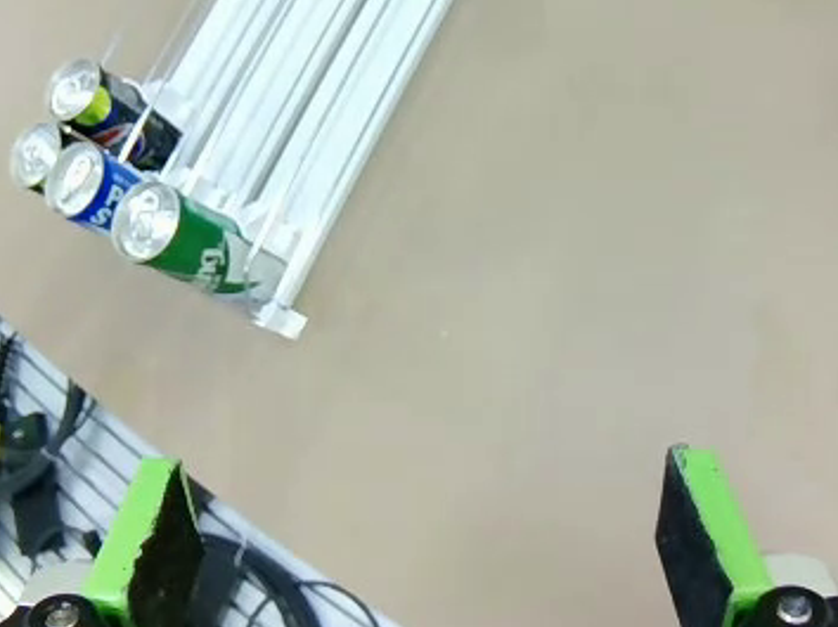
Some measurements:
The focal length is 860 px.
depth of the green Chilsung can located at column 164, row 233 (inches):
19.4
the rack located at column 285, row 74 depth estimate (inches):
26.6
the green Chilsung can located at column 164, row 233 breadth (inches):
1.8
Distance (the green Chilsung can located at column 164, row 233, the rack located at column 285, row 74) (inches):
8.7
